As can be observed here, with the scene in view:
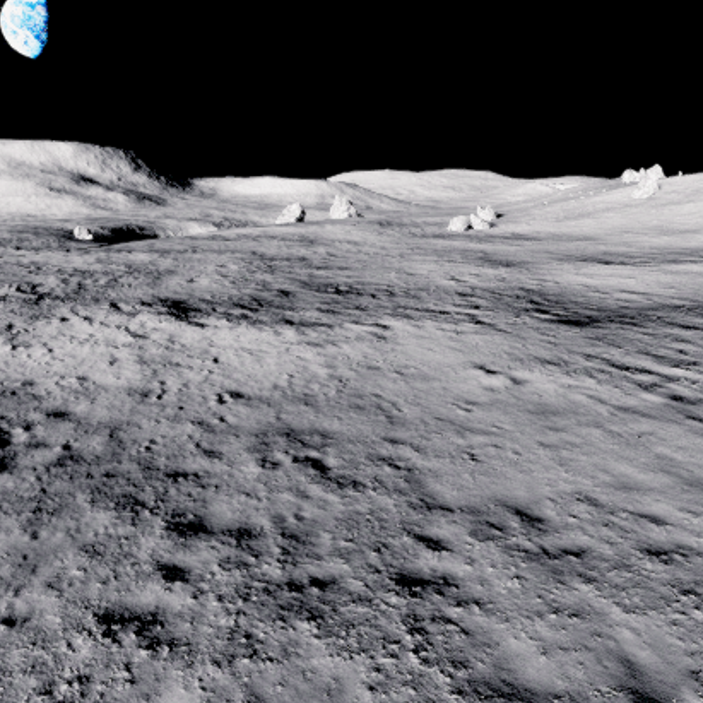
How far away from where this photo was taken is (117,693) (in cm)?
671

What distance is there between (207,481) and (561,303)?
24.0 m

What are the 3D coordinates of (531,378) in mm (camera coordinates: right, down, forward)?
(5876, 889, 17204)

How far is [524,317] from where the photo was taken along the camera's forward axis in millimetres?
26315

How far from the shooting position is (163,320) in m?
26.6

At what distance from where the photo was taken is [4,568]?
9124 mm

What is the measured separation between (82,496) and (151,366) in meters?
8.71

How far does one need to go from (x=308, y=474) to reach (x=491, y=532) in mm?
4085

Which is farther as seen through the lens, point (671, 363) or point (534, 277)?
point (534, 277)

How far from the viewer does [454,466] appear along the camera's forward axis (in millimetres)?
11701

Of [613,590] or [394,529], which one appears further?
[394,529]

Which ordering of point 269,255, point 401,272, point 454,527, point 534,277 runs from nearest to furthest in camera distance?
point 454,527 → point 534,277 → point 401,272 → point 269,255

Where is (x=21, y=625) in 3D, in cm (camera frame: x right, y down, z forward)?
(-437, 368, 791)

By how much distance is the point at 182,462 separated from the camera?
12390mm

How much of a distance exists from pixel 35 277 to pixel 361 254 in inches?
1086

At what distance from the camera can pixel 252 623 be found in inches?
300

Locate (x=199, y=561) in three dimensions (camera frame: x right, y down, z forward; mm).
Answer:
(-2356, 3335, 8997)

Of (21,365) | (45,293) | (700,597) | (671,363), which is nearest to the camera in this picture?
(700,597)

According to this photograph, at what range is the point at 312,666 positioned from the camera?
6.86m

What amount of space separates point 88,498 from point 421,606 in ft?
22.7

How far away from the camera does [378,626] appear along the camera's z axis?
7.40 metres

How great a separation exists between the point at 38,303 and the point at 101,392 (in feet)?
54.9

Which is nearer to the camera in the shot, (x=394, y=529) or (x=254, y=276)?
(x=394, y=529)
